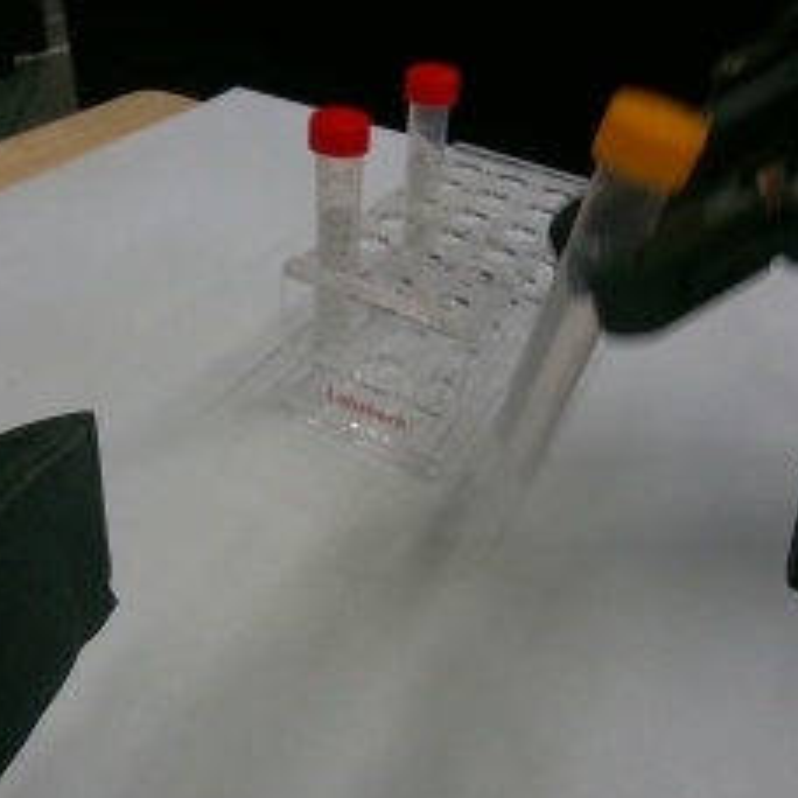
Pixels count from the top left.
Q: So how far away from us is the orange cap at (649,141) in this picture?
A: Roughly 15.1 cm.
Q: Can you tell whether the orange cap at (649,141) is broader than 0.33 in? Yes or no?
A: yes
